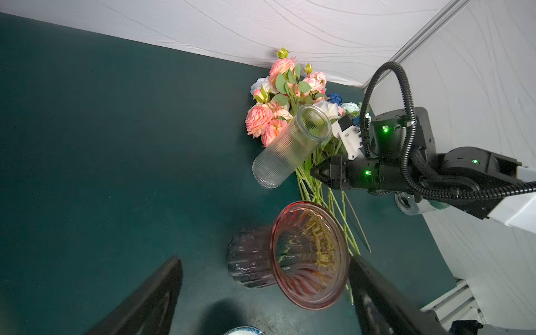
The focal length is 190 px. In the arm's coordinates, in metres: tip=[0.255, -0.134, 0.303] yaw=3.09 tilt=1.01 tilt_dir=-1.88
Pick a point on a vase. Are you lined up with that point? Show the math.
Vase: pixel (293, 254)
Spot straight below the gripper: (203, 270)
Offset right in the picture ≈ 0.086 m
Offset up in the picture ≈ 0.016 m
Picture right, in the arm's axes = (cos(yaw), sin(yaw)) = (cos(3.09), sin(3.09)) = (-0.999, 0.052)
Picture up, in the arm's axes = (-sin(yaw), cos(yaw)) = (-0.052, -0.999)
Move = offset right × picture right + offset up × picture up = 0.086 × (-0.999, 0.052) + 0.016 × (-0.052, -0.999) = (-0.087, -0.012) m
New position = tip + move = (0.255, -0.134) + (-0.087, -0.012) = (0.168, -0.146) m
Length of the move = √((-0.087)² + (-0.012)²) = 0.088 m
Lined up (within 0.02 m)? 0.088 ≥ 0.02, so no
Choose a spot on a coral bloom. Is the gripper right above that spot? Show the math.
Coral bloom: pixel (259, 114)
Spot straight below the gripper: (203, 270)
Offset right in the picture ≈ 0.073 m
Offset up in the picture ≈ 0.296 m
Picture right, in the arm's axes = (cos(yaw), sin(yaw)) = (cos(3.09), sin(3.09)) = (-0.999, 0.052)
Picture up, in the arm's axes = (-sin(yaw), cos(yaw)) = (-0.052, -0.999)
Move = offset right × picture right + offset up × picture up = 0.073 × (-0.999, 0.052) + 0.296 × (-0.052, -0.999) = (-0.088, -0.292) m
New position = tip + move = (0.255, -0.134) + (-0.088, -0.292) = (0.167, -0.426) m
Length of the move = √((-0.088)² + (-0.292)²) = 0.305 m
Lined up (within 0.02 m)? 0.305 ≥ 0.02, so no
